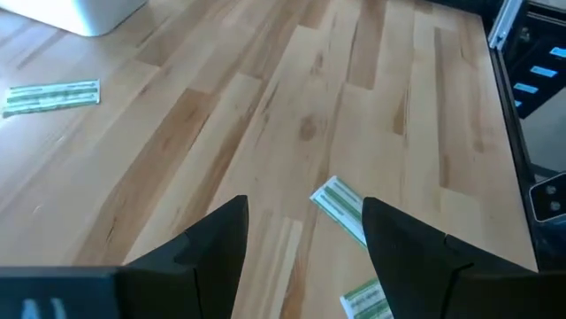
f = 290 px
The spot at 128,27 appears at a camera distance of 15 inches.
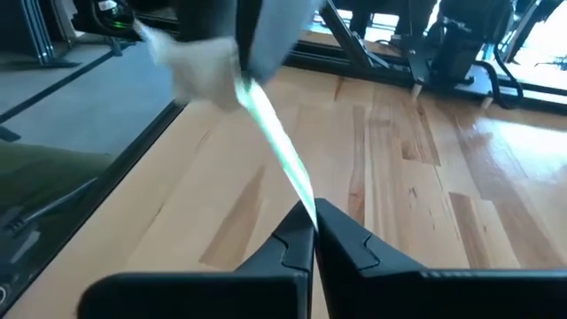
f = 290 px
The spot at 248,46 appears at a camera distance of 3 inches.
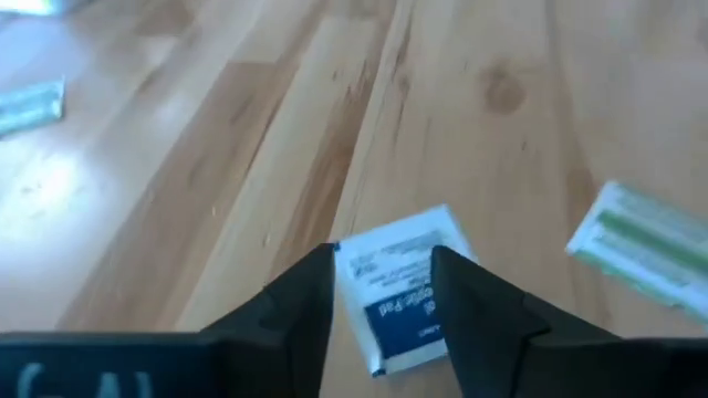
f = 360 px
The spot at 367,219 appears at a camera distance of 6 inches.
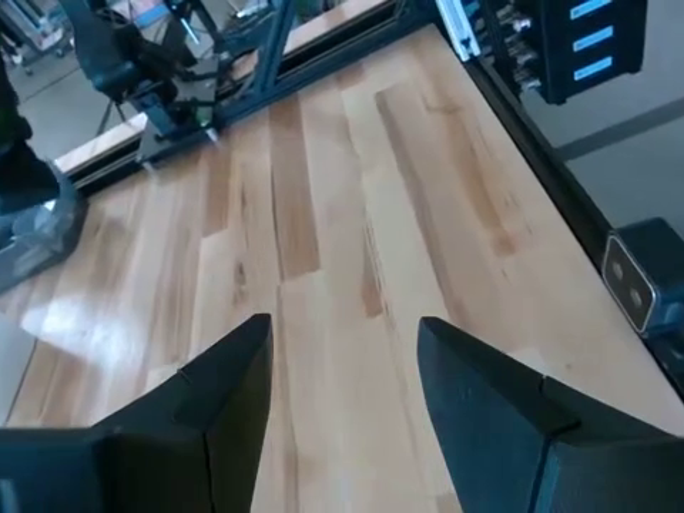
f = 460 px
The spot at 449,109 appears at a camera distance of 18 inches.
